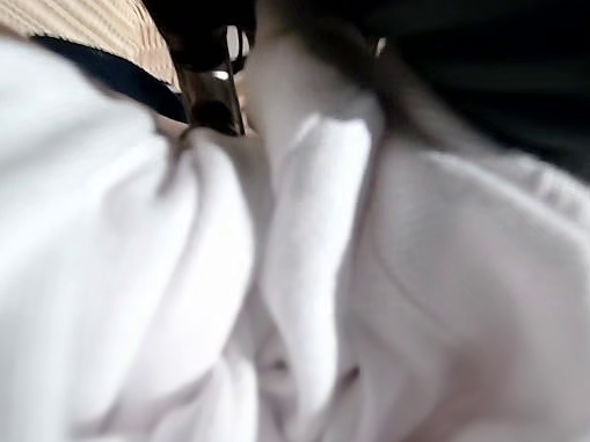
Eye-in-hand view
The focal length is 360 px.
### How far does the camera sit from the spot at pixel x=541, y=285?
I'd estimate 6.5 centimeters.

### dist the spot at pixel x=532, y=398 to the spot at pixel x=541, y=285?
Looks like 2.1 centimeters.

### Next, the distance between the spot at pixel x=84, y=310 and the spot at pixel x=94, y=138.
About 3.5 centimeters.

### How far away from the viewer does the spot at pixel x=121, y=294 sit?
The spot at pixel x=121, y=294 sits about 6.4 centimeters away.

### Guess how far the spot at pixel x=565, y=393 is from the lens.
6.1 centimeters from the camera.

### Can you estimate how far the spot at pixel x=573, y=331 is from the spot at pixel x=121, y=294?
About 7.9 centimeters, straight-line.

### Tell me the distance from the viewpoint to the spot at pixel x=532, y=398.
Depth: 6.4 centimeters.

